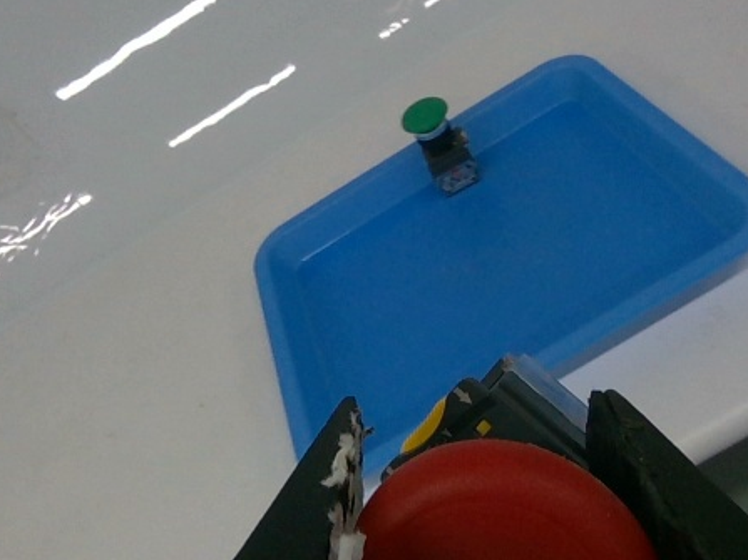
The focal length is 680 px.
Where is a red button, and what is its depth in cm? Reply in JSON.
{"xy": [507, 554], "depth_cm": 7.3}
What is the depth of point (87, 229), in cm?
74.1
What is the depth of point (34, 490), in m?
0.561
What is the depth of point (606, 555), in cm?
7.2
